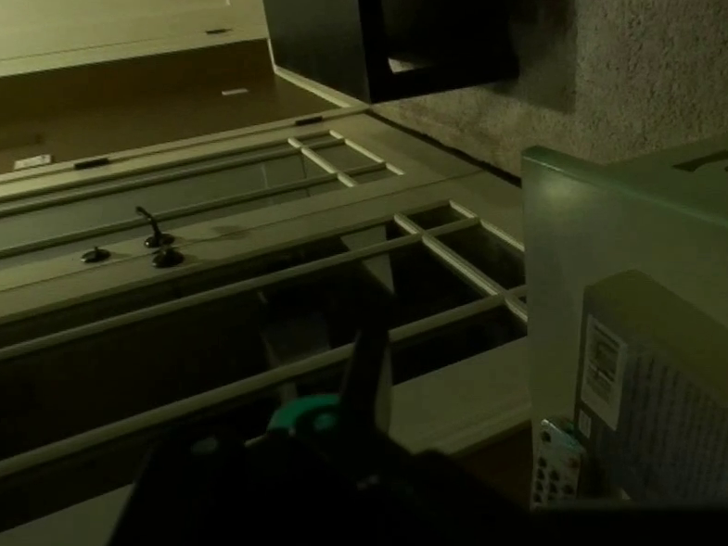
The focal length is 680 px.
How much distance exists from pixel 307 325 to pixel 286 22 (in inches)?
41.78

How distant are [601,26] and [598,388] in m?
1.159

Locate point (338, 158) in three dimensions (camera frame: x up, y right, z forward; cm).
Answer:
(35.0, -7.5, 209.7)

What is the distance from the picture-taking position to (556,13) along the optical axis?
4.627ft

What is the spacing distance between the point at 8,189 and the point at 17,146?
0.617 meters

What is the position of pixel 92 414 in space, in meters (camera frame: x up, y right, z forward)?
(-0.219, -0.414, 1.113)

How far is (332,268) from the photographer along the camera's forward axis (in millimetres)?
1432

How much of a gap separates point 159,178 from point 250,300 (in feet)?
2.809

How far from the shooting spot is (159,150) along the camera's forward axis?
231.1 cm

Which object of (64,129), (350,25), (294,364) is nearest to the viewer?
(294,364)

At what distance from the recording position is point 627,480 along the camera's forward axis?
1.082 feet

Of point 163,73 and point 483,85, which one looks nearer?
point 483,85

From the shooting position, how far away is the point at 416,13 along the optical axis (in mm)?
1580

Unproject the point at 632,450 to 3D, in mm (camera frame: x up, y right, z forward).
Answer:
(-87, 131, 318)

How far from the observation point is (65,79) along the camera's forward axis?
9.917 feet

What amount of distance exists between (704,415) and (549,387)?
0.179 meters

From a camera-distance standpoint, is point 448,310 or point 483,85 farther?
point 483,85

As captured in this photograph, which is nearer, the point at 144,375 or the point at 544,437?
the point at 544,437

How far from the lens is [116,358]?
1.252 meters

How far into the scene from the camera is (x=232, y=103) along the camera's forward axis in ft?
9.668

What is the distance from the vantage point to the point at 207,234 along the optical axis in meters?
1.633

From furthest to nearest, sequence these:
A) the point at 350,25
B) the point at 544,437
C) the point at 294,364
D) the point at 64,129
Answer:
the point at 64,129
the point at 350,25
the point at 294,364
the point at 544,437

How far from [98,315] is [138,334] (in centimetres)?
11.6
